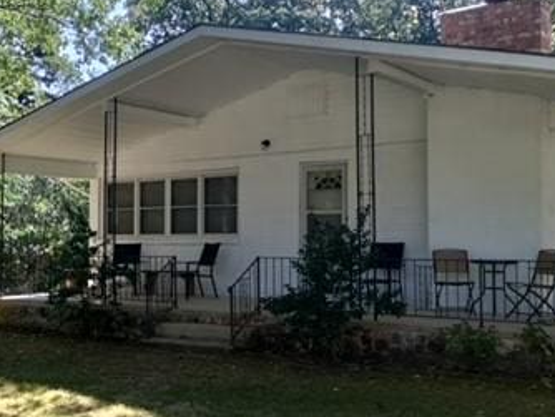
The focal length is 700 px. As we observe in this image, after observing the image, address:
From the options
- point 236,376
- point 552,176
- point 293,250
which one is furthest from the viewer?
point 293,250

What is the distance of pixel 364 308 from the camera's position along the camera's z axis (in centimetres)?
760

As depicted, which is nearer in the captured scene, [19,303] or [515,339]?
[515,339]

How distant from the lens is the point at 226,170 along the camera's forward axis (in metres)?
10.8

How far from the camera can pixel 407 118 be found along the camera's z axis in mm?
9294

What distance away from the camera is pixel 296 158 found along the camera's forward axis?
33.2 ft

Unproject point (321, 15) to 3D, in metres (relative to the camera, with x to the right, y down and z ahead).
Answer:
(1.81, -8.11, 29.88)

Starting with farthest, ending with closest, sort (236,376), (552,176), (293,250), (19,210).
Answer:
(19,210)
(293,250)
(552,176)
(236,376)

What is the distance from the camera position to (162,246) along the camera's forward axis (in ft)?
37.9

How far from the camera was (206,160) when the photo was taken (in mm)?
10999

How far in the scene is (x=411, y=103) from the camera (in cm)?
926

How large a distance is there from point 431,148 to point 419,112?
24.2 inches

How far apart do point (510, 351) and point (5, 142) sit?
7.47 metres

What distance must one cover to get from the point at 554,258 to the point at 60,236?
44.2 ft

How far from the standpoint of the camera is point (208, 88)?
977cm

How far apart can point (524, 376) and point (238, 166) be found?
5506 millimetres

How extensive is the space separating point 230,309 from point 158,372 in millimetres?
1757

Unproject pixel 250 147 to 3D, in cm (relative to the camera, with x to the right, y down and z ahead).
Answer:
(-43, -92, 1053)

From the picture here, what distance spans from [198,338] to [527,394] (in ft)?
12.7

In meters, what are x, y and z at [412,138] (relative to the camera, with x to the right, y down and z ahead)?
(1.75, -0.90, 9.25)

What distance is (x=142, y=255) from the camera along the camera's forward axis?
11.7m

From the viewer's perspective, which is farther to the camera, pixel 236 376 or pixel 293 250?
pixel 293 250

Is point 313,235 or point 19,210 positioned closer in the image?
point 313,235
